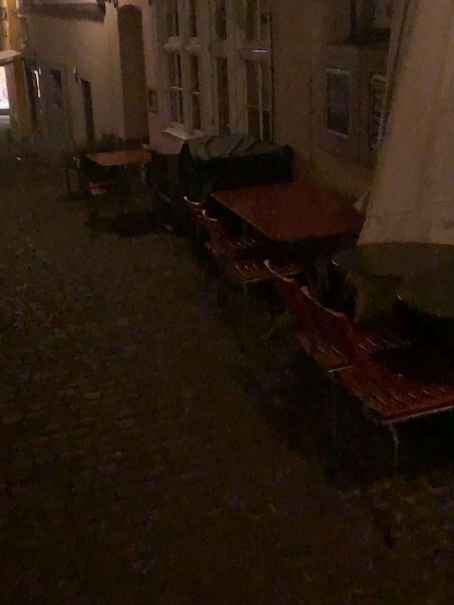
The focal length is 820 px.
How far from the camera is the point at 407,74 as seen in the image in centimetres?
364

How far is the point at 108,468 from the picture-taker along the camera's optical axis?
11.1 feet

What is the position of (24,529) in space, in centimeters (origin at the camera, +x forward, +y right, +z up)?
(298, -73, -81)

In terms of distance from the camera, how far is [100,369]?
4.51 metres

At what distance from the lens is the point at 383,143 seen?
3629mm

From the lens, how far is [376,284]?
131 inches

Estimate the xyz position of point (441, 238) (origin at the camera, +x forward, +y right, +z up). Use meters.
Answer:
(3.81, 1.00, 0.30)

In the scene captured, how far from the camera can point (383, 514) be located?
112 inches

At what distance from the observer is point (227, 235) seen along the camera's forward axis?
4603 millimetres

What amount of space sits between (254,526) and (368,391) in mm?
604

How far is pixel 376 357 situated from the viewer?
3153 mm

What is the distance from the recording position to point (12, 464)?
349 centimetres

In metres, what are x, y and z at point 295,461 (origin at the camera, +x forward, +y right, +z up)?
(3.32, 0.27, -0.63)
